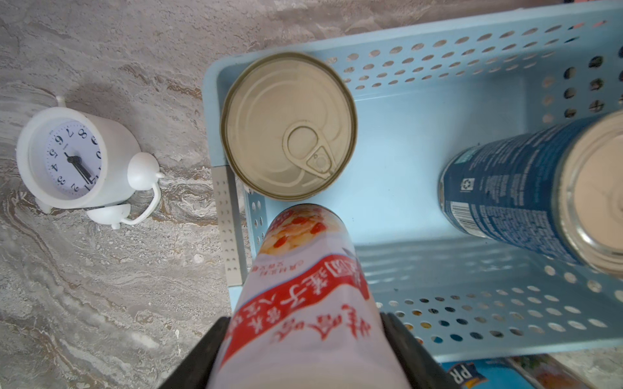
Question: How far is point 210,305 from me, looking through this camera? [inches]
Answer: About 9.6 inches

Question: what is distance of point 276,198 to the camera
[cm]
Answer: About 12.3 centimeters

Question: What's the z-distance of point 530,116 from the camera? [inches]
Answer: About 8.2 inches

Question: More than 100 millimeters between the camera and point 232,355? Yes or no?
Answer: No

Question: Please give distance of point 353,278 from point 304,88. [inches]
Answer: About 3.7 inches

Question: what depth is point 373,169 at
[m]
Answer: About 0.223 meters

